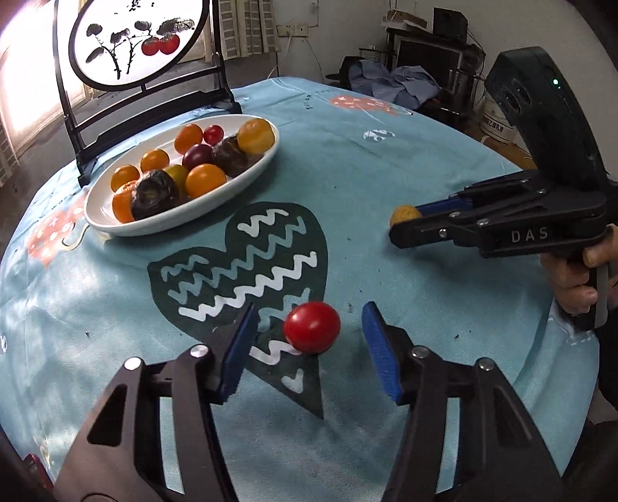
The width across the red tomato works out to 2.9 cm.
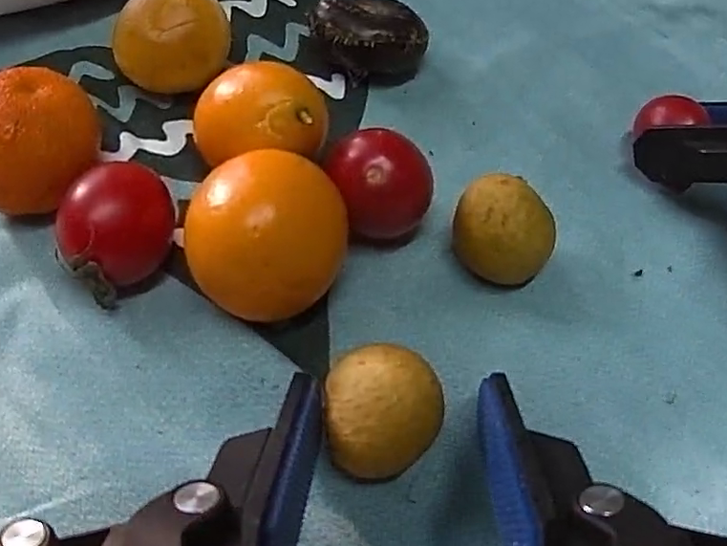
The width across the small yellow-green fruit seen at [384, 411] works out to 2.4 cm.
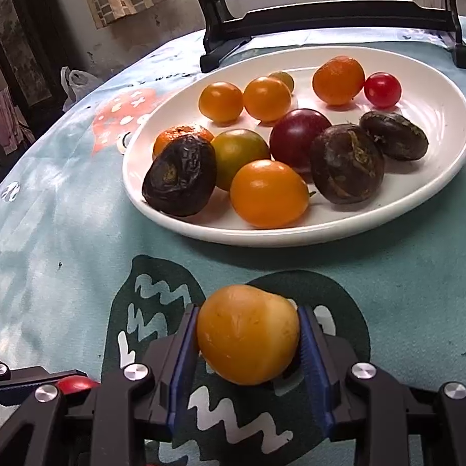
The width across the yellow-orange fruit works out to 3.7 cm.
